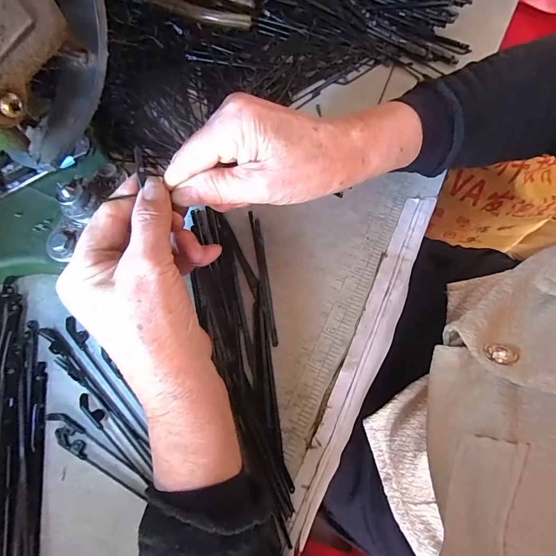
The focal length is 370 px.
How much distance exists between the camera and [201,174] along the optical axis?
0.707 feet

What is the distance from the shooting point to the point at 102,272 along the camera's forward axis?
0.189 m

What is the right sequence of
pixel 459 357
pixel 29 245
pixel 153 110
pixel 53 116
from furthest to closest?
pixel 153 110 > pixel 29 245 > pixel 459 357 > pixel 53 116

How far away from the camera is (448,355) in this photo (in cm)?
24.1

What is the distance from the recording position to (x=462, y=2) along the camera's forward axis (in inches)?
13.78

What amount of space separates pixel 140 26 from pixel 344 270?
268 millimetres

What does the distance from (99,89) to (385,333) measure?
0.781ft

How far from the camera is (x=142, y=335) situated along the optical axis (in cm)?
17.6

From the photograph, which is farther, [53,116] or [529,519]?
[53,116]

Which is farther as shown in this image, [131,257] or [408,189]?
[408,189]

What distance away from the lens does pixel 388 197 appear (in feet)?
0.977

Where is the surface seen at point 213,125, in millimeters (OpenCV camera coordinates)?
(-34, -82, 199)

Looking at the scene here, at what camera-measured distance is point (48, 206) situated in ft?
0.907

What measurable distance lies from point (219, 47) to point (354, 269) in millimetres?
232

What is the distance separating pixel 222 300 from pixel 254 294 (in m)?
0.024

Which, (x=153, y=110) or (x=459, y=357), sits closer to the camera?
(x=459, y=357)

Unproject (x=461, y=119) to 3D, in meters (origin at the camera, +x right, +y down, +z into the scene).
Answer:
(0.118, -0.102, 0.240)

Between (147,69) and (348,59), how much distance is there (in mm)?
179

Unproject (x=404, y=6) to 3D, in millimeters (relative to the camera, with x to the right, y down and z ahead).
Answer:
(115, -247, 338)

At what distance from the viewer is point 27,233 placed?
0.273 m

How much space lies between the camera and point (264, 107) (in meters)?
0.201

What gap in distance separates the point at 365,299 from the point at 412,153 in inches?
4.06

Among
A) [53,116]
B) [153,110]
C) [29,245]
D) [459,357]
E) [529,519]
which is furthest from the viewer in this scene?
[153,110]
